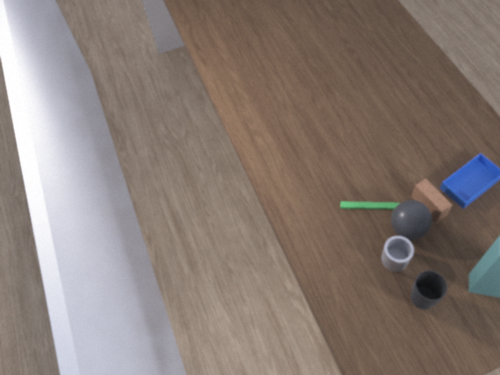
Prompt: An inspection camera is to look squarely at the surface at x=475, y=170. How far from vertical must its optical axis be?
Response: about 0 degrees

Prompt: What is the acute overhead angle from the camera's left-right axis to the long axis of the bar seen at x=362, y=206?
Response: about 4 degrees

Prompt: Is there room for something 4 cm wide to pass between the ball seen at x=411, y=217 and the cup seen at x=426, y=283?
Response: yes

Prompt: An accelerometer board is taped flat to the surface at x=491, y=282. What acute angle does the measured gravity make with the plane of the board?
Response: about 0 degrees

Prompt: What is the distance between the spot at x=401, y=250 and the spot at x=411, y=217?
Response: about 7 cm

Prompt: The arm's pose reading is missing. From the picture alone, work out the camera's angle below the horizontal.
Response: about 57 degrees

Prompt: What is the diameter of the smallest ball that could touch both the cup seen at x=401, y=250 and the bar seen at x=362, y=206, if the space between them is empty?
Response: about 7 cm

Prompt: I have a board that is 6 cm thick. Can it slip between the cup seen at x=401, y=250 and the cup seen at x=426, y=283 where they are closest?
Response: no

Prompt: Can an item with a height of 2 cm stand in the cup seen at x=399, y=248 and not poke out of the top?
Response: yes

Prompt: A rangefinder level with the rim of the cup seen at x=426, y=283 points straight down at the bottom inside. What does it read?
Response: about 5 cm

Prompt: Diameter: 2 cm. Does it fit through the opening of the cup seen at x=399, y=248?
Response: yes

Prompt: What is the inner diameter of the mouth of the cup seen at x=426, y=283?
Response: about 4 cm

